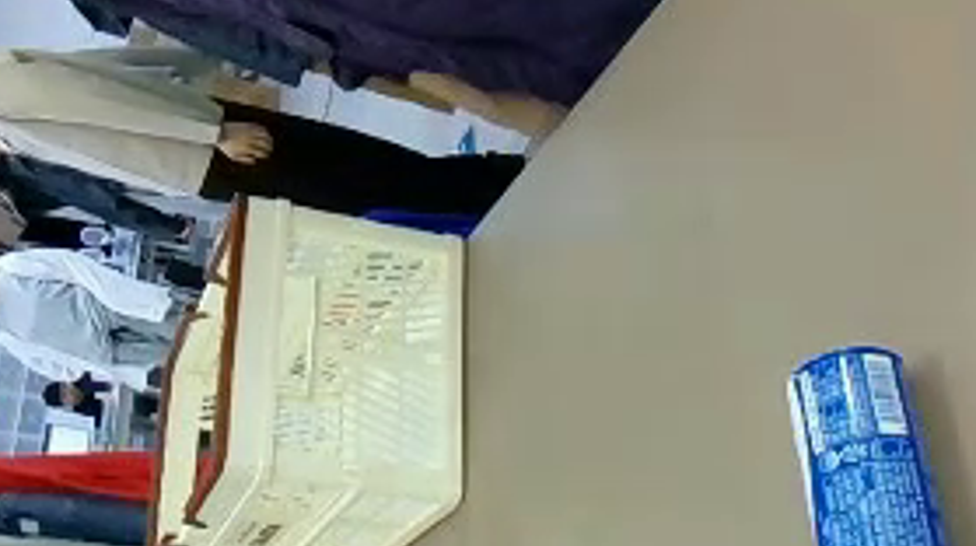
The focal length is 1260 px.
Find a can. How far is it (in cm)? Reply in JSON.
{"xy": [869, 488], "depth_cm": 47.7}
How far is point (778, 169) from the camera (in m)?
0.644
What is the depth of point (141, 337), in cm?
515.2
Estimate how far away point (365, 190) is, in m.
3.011
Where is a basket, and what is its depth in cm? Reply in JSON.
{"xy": [309, 425], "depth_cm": 98.8}
